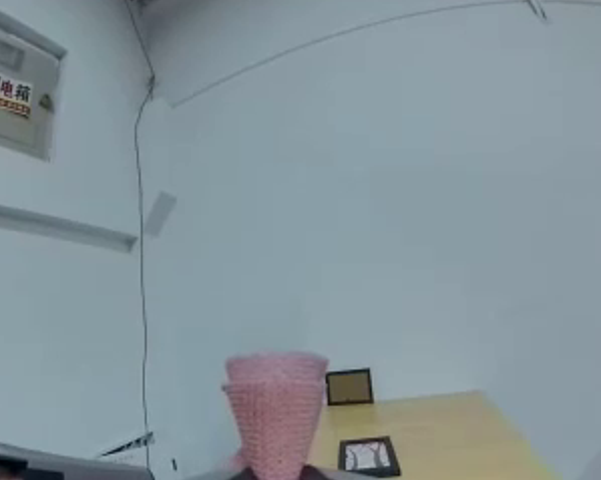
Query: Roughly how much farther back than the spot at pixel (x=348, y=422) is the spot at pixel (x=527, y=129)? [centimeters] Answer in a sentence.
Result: The gap is 19.7 cm.
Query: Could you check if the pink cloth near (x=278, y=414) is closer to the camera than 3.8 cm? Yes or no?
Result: No.
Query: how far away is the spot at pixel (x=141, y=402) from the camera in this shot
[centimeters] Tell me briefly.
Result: 98.9 cm or so.
